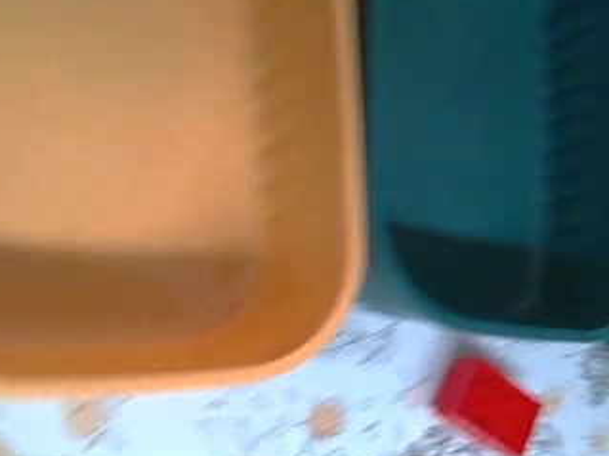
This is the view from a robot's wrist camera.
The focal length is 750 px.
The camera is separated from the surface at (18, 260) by 28.0 cm.
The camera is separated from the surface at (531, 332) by 30.7 cm.
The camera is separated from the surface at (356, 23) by 30.5 cm.
